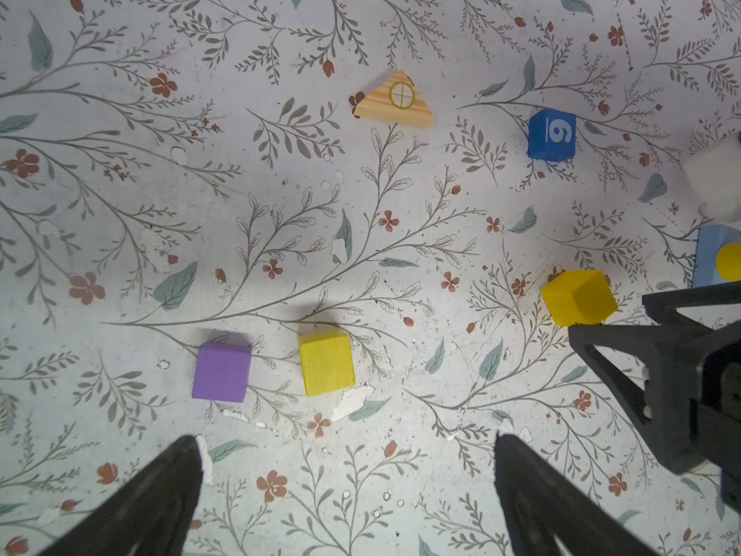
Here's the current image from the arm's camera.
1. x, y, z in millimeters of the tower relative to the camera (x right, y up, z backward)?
(313, 12, -270)
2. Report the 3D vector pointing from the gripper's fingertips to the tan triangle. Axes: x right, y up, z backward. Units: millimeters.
(30, 162, -119)
